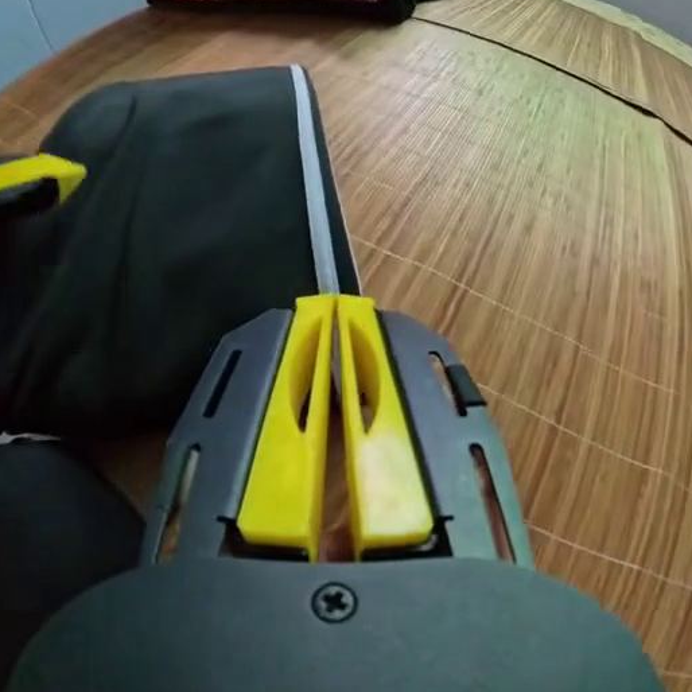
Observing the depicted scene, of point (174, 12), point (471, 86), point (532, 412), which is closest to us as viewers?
point (532, 412)

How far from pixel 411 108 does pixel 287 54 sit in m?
0.260

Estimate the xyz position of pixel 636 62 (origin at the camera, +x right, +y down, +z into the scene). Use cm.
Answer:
(72.5, -68.1, 59.3)

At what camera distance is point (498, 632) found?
4.3 cm

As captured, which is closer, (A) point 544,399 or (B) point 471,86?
(A) point 544,399

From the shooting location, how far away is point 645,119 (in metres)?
0.472

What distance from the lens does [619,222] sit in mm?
365

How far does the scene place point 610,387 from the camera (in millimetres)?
284

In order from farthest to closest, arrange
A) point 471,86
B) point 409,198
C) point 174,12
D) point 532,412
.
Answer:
point 174,12 → point 471,86 → point 409,198 → point 532,412

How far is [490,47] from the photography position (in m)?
0.536

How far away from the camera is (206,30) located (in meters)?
0.577

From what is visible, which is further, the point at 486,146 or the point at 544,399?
the point at 486,146

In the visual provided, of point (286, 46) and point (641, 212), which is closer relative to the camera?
point (641, 212)

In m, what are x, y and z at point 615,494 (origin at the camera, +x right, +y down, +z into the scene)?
(0.216, 0.123, 0.245)

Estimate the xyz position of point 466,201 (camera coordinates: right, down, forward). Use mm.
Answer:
(128, -152, 368)

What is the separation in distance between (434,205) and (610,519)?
331 mm

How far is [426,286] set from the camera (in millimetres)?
324

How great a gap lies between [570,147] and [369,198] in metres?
0.313

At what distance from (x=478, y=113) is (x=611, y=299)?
12.21 inches

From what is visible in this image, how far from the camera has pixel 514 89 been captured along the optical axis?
1.557 ft

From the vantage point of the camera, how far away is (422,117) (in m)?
0.430

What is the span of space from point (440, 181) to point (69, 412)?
409 millimetres

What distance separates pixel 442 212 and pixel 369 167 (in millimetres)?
98
